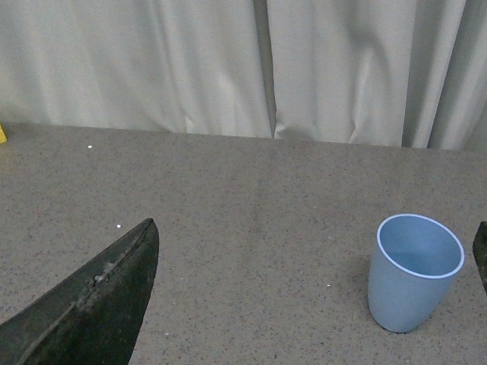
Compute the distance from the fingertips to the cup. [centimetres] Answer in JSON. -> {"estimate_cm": 31.7}
